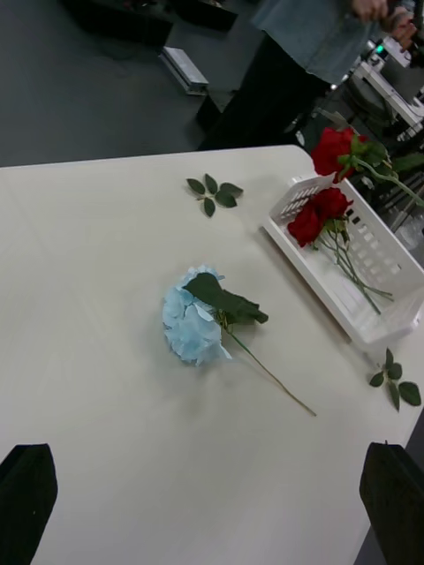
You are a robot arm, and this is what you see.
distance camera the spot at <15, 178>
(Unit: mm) 502
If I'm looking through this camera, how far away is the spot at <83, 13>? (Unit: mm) 2142
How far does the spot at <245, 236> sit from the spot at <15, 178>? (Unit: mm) 415
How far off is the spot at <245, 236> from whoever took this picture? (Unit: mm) 709
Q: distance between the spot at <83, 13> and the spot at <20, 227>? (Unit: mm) 2383
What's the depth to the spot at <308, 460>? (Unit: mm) 510
